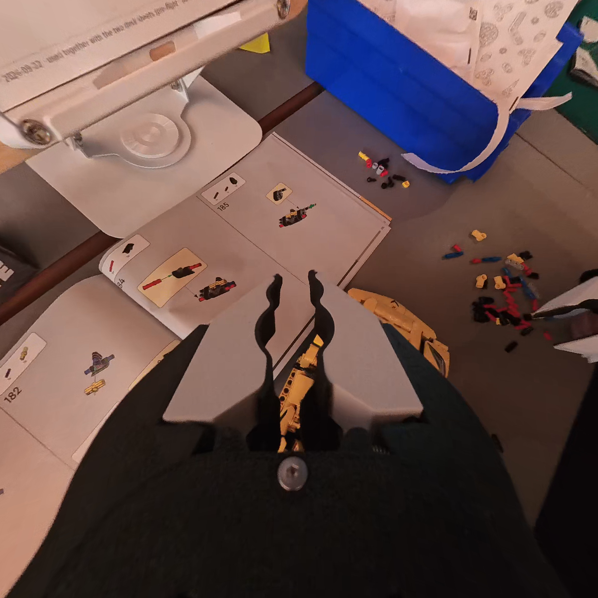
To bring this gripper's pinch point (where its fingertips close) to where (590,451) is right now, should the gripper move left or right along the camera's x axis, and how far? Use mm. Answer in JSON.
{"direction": "right", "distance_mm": 299}

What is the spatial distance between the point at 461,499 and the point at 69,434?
0.907ft

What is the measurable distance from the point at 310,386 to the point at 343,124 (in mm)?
347

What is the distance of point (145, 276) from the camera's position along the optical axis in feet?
0.749

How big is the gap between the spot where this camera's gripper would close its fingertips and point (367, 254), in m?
0.170

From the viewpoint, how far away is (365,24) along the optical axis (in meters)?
0.267

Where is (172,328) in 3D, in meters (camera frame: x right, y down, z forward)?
(-0.114, 0.026, 0.225)

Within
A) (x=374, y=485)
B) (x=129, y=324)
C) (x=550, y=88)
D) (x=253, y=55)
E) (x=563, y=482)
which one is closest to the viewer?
(x=374, y=485)

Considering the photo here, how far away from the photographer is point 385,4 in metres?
0.297

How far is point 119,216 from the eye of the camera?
0.860ft

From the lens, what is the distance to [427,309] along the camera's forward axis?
290 mm

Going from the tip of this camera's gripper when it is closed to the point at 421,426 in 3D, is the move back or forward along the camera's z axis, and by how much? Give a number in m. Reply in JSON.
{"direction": "back", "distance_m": 0.090}

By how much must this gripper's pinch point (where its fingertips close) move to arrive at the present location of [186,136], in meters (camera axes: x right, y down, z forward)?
(-0.132, -0.177, 0.142)

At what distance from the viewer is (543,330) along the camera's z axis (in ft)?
1.001

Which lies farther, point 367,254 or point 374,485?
point 367,254

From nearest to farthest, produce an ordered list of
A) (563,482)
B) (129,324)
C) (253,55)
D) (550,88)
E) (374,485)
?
(374,485) → (129,324) → (563,482) → (253,55) → (550,88)

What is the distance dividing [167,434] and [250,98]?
0.409 m

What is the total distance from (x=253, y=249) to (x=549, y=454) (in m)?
0.382

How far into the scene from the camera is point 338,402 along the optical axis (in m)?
0.069

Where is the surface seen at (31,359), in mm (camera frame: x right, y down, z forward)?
(-222, 50, 209)

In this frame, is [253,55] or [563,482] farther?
[253,55]

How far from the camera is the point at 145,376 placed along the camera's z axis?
0.242ft

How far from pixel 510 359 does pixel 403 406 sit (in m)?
0.312

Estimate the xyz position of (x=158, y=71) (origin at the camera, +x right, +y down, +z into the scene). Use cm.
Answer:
(-8.5, -13.9, 15.3)

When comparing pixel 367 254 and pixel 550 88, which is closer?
pixel 367 254

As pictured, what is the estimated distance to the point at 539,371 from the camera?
0.950 feet

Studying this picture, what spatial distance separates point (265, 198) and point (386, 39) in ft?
0.677
